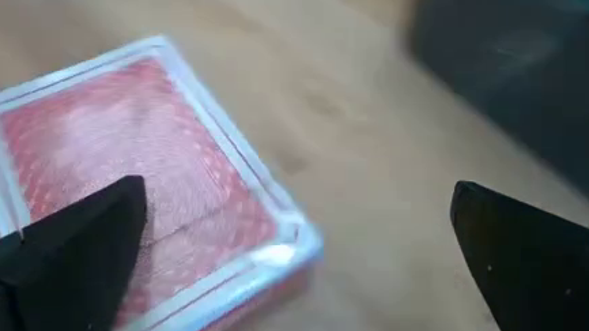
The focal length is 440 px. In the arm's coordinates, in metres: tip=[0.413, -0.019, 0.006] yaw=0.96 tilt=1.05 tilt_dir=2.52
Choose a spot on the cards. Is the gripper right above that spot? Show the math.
Cards: at (112, 134)
Spot straight below the gripper: (300, 205)
Error right in the picture ~ -0.050 m
Error up in the picture ~ 0.020 m
Picture right, in the arm's axes = (cos(yaw), sin(yaw)) = (cos(0.96), sin(0.96)) = (0.574, 0.819)
Picture up, in the arm's axes = (-sin(yaw), cos(yaw)) = (-0.819, 0.574)
Move = error right * picture right + error up * picture up = -0.050 * (0.574, 0.819) + 0.020 * (-0.819, 0.574) = (-0.045, -0.029) m
New position = tip + move = (0.413, -0.019) + (-0.045, -0.029) = (0.368, -0.048) m
Distance to move = sqrt((-0.045)**2 + (-0.029)**2) = 0.054 m
Lined up (within 0.02 m)? 0.054 >= 0.02, so no
